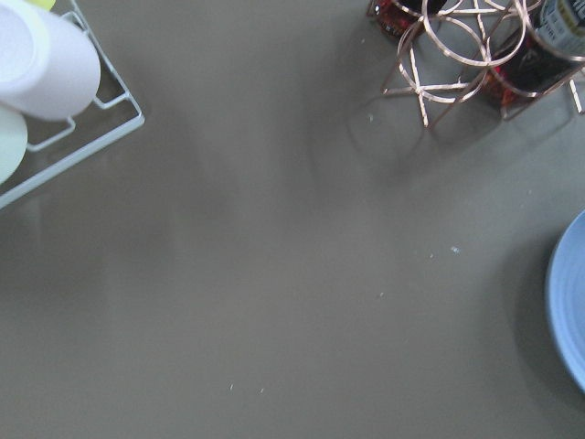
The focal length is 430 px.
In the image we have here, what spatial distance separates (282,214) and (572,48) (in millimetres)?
276

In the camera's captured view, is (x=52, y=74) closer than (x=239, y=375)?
Yes

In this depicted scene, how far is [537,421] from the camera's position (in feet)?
1.28

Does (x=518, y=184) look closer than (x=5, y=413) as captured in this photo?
No

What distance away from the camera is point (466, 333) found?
402 mm

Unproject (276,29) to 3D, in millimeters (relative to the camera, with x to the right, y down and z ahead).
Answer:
(-17, -203, 448)

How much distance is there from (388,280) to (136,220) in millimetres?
243

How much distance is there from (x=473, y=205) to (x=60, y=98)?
1.232 ft

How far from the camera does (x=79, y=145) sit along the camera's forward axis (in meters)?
0.40

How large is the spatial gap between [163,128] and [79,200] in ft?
0.34

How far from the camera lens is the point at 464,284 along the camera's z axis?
1.350 ft

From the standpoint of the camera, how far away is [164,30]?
0.43m

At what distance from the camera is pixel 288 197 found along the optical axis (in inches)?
16.21

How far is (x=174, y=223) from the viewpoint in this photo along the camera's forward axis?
39.6 centimetres

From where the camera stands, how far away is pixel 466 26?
46.6 cm

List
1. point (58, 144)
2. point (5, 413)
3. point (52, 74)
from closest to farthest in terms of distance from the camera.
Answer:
point (52, 74) → point (5, 413) → point (58, 144)

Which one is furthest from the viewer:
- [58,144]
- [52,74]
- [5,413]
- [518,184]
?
[518,184]

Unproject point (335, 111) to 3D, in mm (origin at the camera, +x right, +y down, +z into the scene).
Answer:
(44, -114, 436)

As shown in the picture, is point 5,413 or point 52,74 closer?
point 52,74

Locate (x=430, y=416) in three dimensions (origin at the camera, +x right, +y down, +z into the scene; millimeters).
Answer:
(123, 175, 382)

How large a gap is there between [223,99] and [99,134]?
12.4cm

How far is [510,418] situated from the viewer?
1.278 feet

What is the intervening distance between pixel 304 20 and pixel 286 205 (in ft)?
0.67
